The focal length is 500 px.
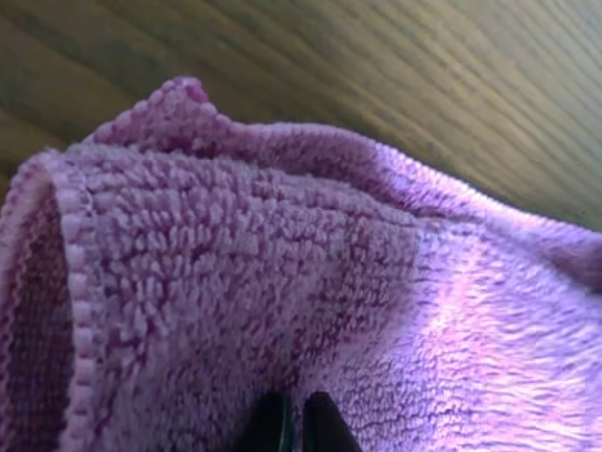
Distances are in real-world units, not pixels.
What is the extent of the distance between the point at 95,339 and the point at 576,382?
0.421 feet

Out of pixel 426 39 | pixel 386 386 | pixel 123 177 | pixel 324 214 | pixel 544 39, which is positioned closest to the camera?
pixel 123 177

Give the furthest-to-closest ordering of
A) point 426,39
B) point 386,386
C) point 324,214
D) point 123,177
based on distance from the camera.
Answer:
point 426,39 → point 386,386 → point 324,214 → point 123,177

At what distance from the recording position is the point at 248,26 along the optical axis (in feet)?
0.33

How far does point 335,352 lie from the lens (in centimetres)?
9.9

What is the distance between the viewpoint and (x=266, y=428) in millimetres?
75

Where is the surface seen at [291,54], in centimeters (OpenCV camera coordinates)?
(-0.2, -3.6, 10.6)

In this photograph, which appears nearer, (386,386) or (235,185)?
(235,185)

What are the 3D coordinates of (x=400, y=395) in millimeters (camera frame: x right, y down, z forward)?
(23, 39, 113)

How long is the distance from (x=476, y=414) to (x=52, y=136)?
117mm

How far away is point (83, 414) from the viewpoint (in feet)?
0.21

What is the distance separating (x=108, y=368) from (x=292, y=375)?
0.124ft

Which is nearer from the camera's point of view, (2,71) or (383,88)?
(2,71)

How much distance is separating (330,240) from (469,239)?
4.7cm

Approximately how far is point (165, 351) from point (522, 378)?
10.3 centimetres

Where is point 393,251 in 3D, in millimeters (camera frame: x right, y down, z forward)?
(19, 5, 103)

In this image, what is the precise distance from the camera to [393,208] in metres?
0.11

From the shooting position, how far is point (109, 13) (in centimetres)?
8.3

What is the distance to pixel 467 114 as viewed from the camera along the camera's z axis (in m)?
0.14

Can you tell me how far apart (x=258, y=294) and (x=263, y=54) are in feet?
0.16

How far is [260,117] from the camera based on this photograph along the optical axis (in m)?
0.10

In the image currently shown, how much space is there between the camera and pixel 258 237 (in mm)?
79

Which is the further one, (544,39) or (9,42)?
(544,39)
